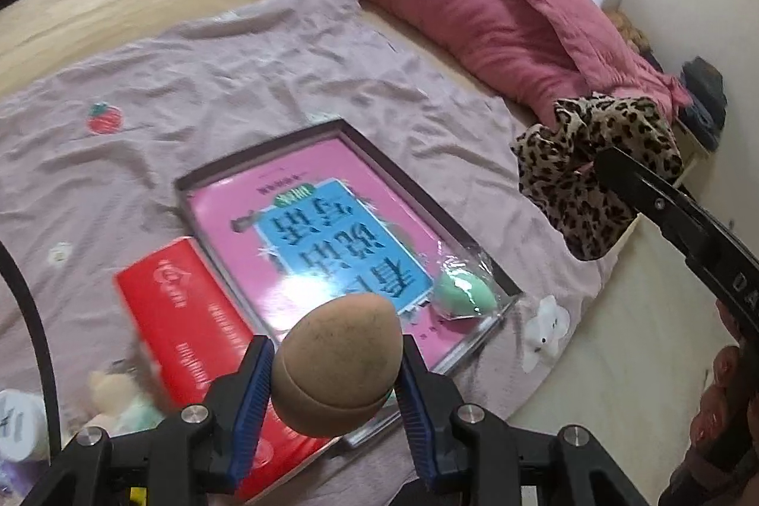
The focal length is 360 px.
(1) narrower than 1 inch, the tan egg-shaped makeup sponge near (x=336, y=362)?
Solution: no
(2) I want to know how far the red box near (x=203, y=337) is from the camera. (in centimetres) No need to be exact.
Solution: The depth is 21 centimetres.
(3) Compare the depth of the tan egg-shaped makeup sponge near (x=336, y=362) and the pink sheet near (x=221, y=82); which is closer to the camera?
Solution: The tan egg-shaped makeup sponge, by the look of it.
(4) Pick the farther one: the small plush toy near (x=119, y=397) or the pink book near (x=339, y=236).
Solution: the pink book
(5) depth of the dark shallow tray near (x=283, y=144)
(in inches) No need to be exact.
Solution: Looks like 16 inches.
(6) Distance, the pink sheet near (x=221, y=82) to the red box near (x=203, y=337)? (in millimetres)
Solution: Close to 429 millimetres.
